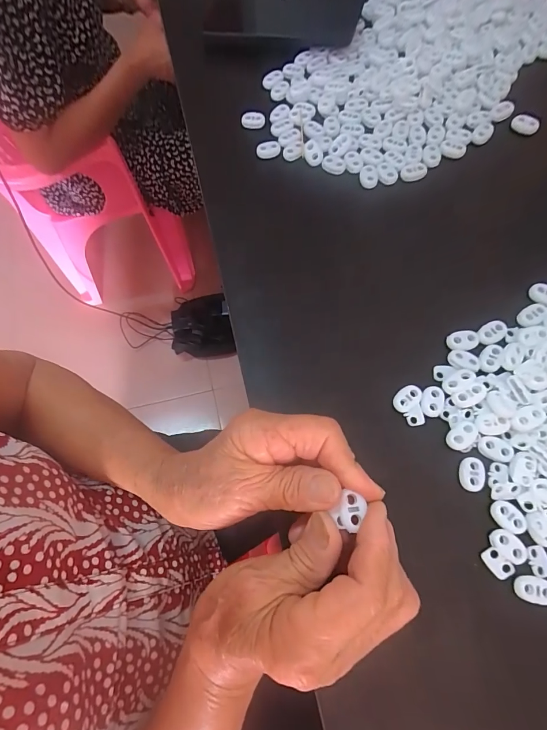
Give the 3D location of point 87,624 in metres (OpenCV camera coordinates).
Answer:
(-0.115, 0.161, 0.197)

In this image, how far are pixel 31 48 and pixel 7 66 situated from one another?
2.48 inches

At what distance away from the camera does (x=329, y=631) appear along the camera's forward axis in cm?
14.5

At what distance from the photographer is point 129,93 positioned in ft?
2.628

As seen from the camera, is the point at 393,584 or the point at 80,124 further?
the point at 80,124

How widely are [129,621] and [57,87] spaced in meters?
0.815

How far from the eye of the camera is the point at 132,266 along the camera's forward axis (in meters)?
1.165

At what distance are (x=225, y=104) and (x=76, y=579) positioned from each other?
0.639m

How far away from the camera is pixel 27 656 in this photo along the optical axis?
155mm

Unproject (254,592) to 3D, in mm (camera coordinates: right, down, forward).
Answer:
(-10, 111, 164)

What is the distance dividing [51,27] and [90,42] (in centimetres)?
7.5

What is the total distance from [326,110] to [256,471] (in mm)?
362

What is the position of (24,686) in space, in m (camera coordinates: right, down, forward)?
(-0.120, 0.155, 0.148)

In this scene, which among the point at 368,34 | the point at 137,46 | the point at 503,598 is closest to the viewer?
the point at 503,598

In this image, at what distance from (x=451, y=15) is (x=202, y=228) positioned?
716 millimetres

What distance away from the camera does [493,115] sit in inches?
15.18

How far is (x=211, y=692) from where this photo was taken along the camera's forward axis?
17.3 cm

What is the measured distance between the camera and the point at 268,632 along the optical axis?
0.150 metres

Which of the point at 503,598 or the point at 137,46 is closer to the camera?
the point at 503,598

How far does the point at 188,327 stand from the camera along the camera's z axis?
1.095m

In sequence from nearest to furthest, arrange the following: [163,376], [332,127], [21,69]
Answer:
[332,127] → [21,69] → [163,376]

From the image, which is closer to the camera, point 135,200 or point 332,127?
point 332,127

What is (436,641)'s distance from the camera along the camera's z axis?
216 millimetres
